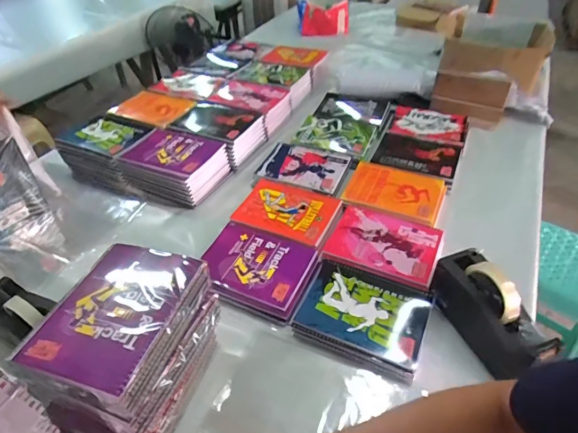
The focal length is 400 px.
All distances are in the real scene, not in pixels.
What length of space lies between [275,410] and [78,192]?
2.504ft

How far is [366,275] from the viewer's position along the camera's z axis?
2.213 ft

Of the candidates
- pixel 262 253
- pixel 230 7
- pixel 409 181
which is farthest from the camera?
pixel 230 7

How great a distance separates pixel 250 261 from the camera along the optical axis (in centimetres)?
70.6

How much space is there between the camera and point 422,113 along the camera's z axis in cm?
102.7

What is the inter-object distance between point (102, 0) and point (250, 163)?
1.785m

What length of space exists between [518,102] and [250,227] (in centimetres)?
84.1

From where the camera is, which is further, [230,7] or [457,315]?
[230,7]

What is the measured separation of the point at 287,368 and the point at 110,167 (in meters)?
0.572

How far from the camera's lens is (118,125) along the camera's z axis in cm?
93.0

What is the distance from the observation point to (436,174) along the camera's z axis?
0.868 m

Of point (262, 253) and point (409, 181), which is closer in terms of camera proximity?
point (262, 253)

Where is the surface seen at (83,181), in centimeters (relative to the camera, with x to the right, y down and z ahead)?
(-47.6, -8.1, 92.5)

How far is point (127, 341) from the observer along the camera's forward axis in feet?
1.474

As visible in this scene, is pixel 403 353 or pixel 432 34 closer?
pixel 403 353

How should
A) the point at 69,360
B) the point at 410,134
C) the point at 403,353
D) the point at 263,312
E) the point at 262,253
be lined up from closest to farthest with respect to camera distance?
the point at 69,360
the point at 403,353
the point at 263,312
the point at 262,253
the point at 410,134

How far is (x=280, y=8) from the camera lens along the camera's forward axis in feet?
6.388

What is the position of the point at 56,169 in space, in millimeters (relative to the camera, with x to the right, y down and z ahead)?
(-594, -119, 1019)

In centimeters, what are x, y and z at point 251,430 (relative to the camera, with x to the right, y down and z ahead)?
(-5.1, 28.8, 53.6)

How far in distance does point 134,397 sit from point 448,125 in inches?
36.02

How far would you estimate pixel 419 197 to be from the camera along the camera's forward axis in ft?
2.665

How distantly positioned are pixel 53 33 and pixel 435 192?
2366 millimetres

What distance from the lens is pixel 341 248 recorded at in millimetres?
726
